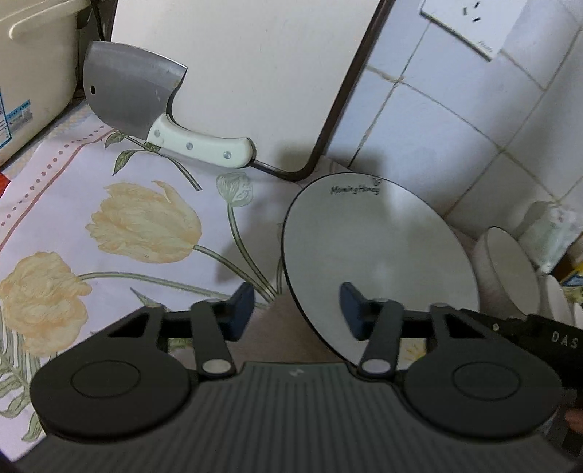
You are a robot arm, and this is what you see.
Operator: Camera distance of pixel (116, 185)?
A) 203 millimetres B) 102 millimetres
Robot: A) 203 millimetres
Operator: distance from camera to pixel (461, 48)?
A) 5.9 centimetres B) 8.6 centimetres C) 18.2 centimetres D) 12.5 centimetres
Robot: C) 18.2 centimetres
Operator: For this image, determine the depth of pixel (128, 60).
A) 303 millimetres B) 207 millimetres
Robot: B) 207 millimetres
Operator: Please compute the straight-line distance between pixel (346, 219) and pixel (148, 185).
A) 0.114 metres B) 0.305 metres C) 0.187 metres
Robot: C) 0.187 metres
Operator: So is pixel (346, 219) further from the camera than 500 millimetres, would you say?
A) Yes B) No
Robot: B) No
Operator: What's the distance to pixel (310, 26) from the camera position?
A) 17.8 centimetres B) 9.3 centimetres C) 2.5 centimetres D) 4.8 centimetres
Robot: A) 17.8 centimetres
